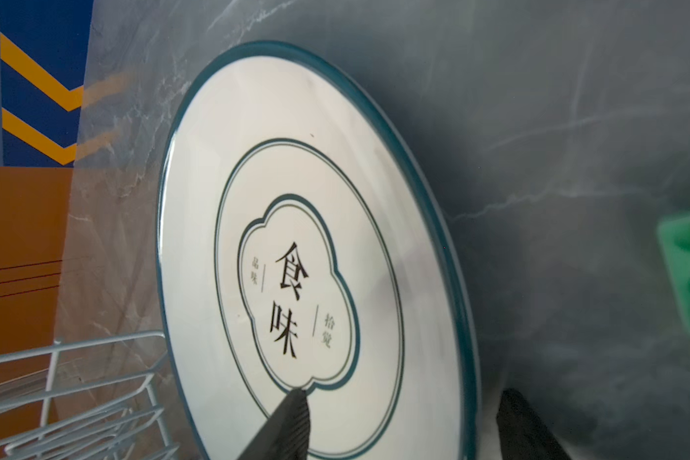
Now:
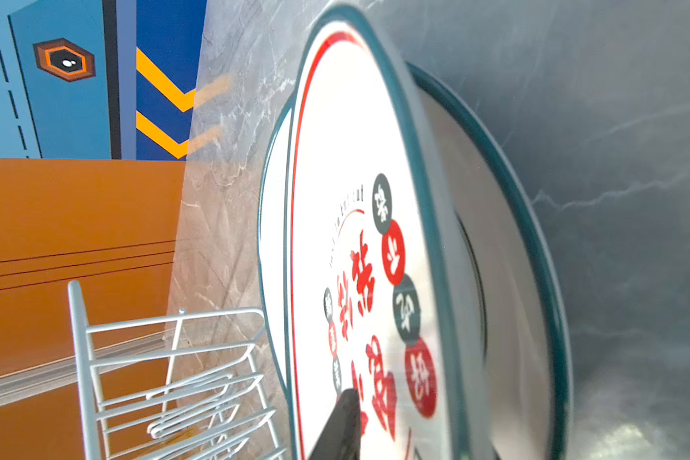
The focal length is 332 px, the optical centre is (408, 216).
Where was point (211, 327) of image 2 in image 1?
[104, 358]
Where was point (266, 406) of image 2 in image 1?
[169, 443]
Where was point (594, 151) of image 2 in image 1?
[478, 166]
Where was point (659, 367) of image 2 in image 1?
[537, 365]
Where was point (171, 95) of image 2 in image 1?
[51, 91]
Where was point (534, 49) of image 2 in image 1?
[425, 67]
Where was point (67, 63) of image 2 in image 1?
out of view
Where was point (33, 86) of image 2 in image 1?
out of view
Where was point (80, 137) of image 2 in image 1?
out of view
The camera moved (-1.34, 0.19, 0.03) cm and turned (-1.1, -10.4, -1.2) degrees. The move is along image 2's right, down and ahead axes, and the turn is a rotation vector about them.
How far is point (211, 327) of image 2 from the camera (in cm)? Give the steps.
Same point in image 1: (104, 358)
Lens distortion: small, but non-square pixels can throw off triangulation
Depth by eye: about 44.4 cm
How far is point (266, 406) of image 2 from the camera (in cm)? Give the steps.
Same point in image 1: (169, 443)
Lens distortion: small, but non-square pixels can throw off triangulation
Depth by eye: about 30.4 cm
